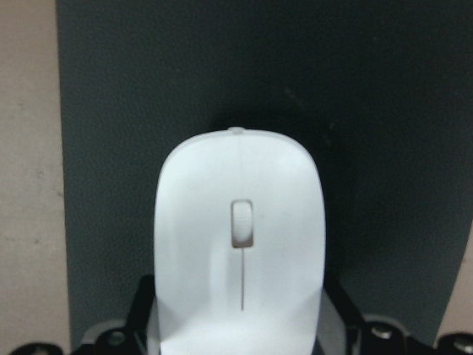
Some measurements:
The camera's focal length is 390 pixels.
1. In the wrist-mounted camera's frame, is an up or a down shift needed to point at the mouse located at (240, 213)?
Up.
